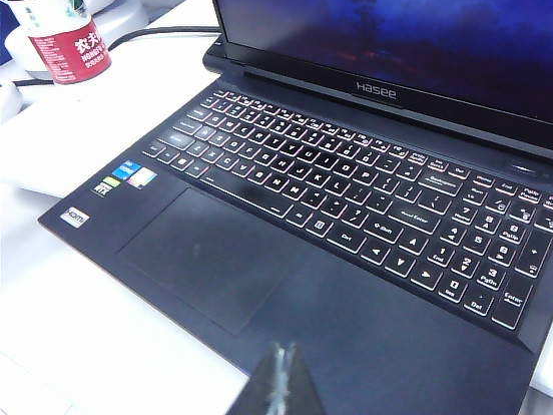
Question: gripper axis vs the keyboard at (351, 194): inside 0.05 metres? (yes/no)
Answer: no

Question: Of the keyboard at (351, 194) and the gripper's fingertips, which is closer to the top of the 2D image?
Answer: the keyboard at (351, 194)

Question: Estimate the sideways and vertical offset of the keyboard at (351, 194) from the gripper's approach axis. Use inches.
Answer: right by 0.9 inches / down by 4.2 inches

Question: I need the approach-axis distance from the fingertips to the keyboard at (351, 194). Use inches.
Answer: about 8.4 inches

